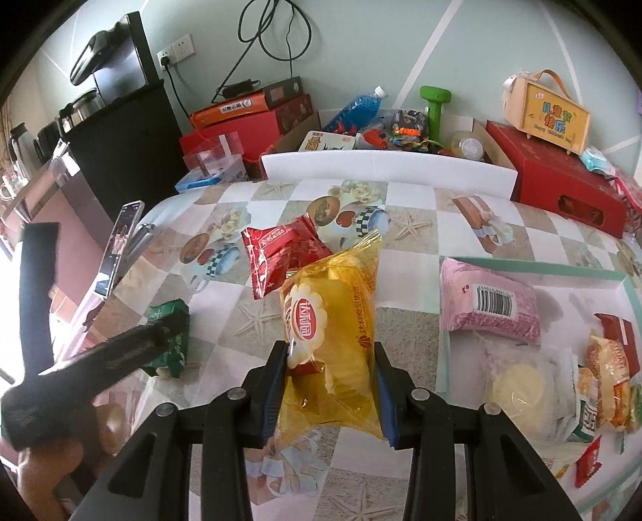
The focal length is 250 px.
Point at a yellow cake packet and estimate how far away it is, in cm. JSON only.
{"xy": [333, 320], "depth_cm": 10.5}
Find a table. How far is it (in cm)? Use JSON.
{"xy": [401, 320], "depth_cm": 19.4}
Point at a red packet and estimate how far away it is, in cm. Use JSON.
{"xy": [281, 252], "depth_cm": 19.8}
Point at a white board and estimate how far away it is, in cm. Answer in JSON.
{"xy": [385, 170], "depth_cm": 32.4}
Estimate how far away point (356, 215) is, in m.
0.274
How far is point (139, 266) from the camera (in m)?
0.256
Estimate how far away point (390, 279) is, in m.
0.220
